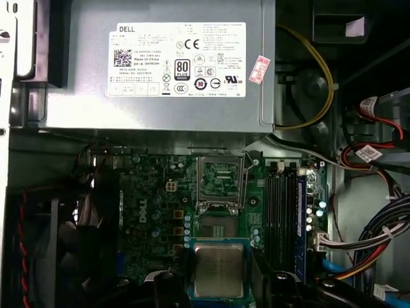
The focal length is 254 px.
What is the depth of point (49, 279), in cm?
13.9
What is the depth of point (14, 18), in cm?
13.2
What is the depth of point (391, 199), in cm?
23.1
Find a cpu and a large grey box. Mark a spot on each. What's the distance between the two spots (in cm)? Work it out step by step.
Cpu: at (218, 270), depth ≈ 15.0 cm
Large grey box: at (84, 64), depth ≈ 14.3 cm
Offset in the image plane ≈ 14.3 cm
Depth offset = 15.0 − 14.3 = 0.7 cm
Straight-line distance = √(offset in the image plane² + depth offset²) = √(14.3² + 0.7²) = 14.3 cm
